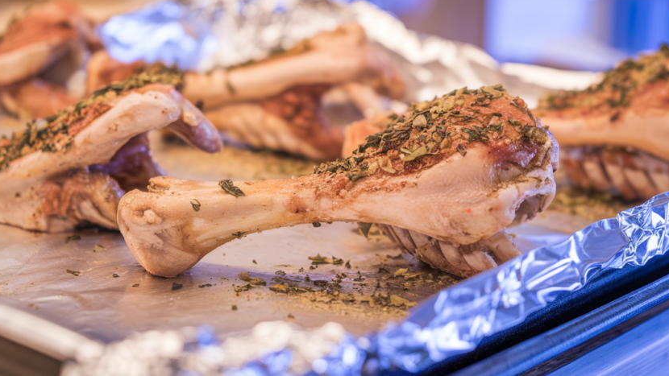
what's the real distance the spot at pixel (269, 198) to the poultry leg bone at (379, 182)
Roughly is fine. Use a full sentence. Answer: The distance separating the spot at pixel (269, 198) and the poultry leg bone at (379, 182) is roughly 33 mm.
The spot at pixel (355, 192) — depth? Roughly is fine. Use a full sentence. Answer: From where the picture was taken, the spot at pixel (355, 192) is about 230 mm away.
What distance is the poultry leg bone at (379, 182) from the camera at? Roughly is fine. Use a full sentence. Answer: From the lens, the poultry leg bone at (379, 182) is about 229 mm away.
Please determine whether the spot at pixel (78, 163) is closer to the camera than the spot at pixel (461, 113). (yes/no) Answer: no
